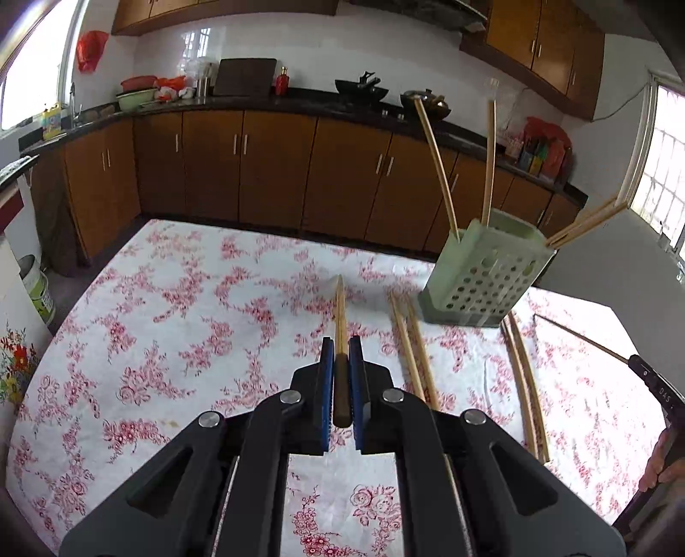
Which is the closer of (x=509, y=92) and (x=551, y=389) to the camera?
(x=551, y=389)

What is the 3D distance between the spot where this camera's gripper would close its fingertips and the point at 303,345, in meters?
0.131

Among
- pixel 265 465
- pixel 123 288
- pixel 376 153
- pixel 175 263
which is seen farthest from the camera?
pixel 376 153

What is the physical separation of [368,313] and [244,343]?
143 millimetres

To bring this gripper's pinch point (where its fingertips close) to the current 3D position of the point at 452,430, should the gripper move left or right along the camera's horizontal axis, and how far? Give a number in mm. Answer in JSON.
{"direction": "right", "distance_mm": 35}

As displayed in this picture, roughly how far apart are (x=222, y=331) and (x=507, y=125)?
7.342 feet

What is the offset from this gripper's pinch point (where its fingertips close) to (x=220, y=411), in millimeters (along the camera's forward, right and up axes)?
(48, -98, -73)

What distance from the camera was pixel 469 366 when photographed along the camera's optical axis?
0.267 metres

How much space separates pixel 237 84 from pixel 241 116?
567 mm

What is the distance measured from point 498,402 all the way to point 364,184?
4.145ft

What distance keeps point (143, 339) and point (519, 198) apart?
5.884ft

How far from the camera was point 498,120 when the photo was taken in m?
1.473

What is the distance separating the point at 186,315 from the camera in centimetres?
24.3

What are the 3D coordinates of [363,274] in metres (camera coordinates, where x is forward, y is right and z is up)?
(0.353, 0.029, 0.005)

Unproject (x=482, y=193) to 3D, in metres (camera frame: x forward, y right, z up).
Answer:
(1.323, 0.814, 0.491)

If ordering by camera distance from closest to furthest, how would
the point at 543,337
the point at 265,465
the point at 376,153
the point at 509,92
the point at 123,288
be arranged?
the point at 265,465 < the point at 123,288 < the point at 543,337 < the point at 376,153 < the point at 509,92

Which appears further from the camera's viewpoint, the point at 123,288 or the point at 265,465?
the point at 123,288

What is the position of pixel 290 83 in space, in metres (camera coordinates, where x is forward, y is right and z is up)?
(1.384, -0.340, 1.292)

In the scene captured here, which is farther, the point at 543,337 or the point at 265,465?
the point at 543,337

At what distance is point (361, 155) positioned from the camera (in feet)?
4.014

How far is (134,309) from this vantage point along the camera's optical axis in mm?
223

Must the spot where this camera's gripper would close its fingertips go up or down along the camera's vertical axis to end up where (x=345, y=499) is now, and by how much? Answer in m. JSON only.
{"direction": "down", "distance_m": 0.129}

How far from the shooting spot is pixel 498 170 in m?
1.225

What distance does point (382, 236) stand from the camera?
5.025 feet

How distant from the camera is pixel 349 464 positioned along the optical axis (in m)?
0.169

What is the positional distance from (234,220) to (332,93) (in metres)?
1.050

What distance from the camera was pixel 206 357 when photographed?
0.214 metres
